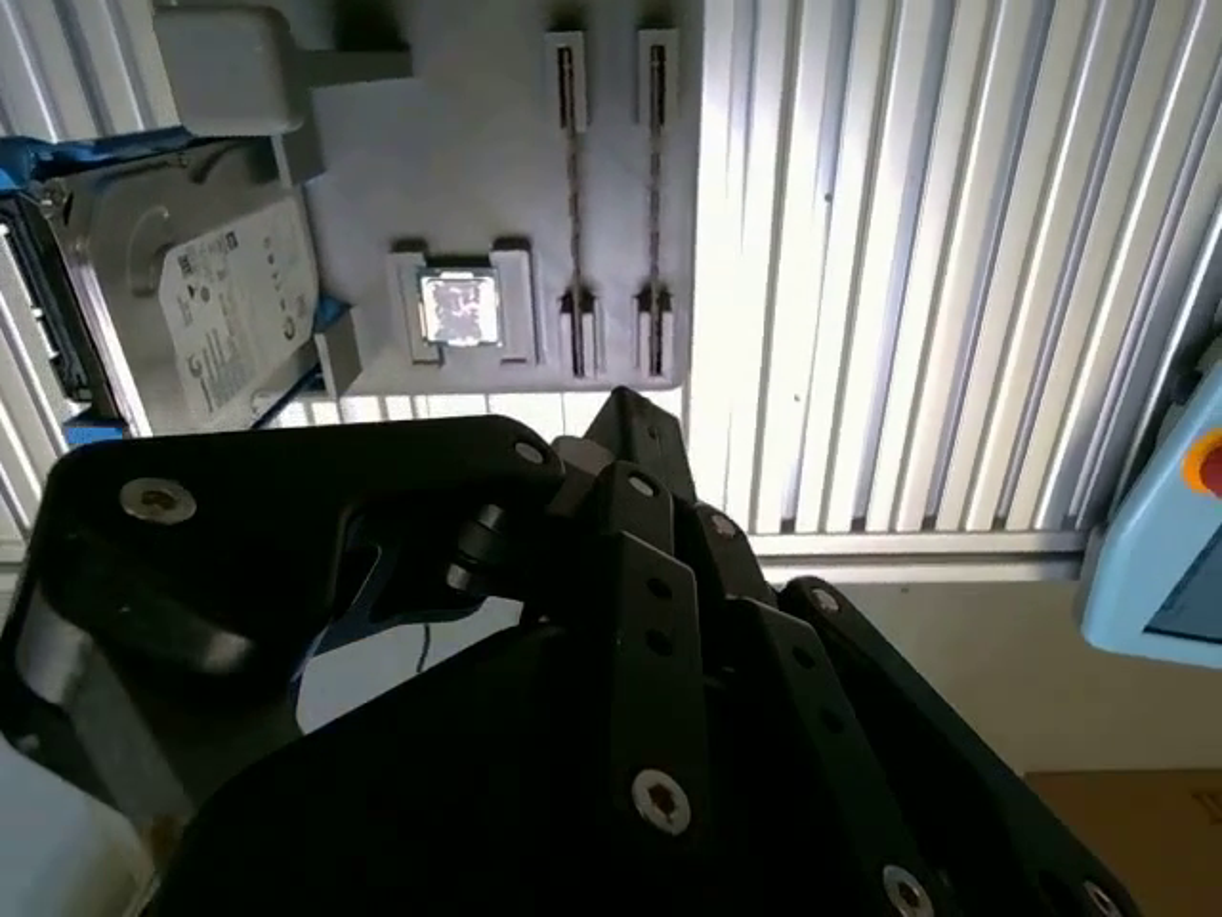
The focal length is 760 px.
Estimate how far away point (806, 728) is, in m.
0.08
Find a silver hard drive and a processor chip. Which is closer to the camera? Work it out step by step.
Silver hard drive: at (210, 325), depth: about 26.1 cm
Processor chip: at (457, 310), depth: about 34.6 cm
Compare the depths: 26.1 < 34.6
Closer: silver hard drive
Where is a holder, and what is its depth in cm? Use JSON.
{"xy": [478, 153], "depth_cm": 32.4}
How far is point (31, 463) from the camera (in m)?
0.41
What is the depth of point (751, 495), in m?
0.42
